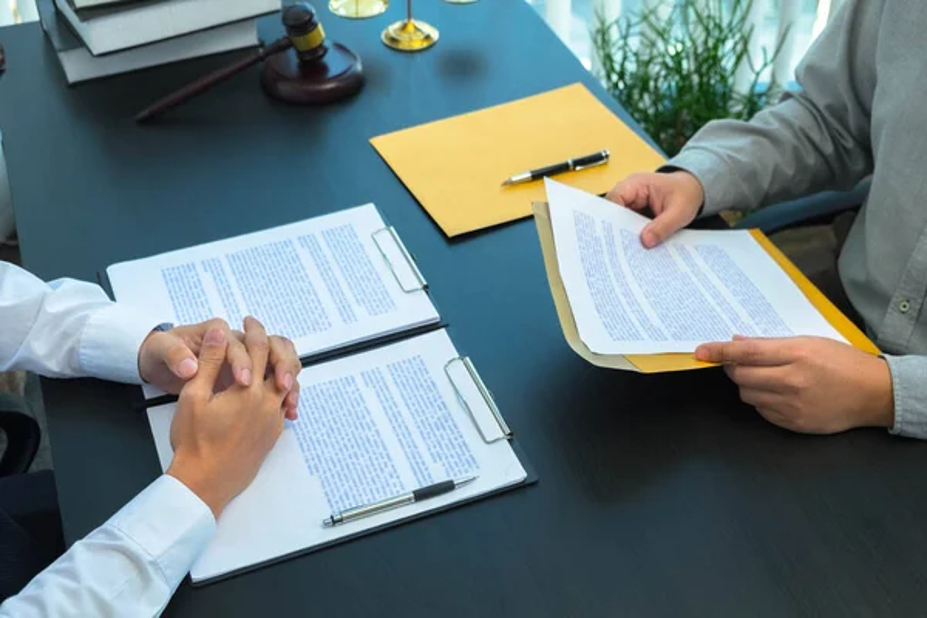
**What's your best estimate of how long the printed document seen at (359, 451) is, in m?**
0.29

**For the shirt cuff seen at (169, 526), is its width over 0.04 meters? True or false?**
True

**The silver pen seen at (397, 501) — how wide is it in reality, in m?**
0.01

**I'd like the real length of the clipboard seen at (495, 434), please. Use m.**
0.31

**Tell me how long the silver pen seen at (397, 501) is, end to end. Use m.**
0.13

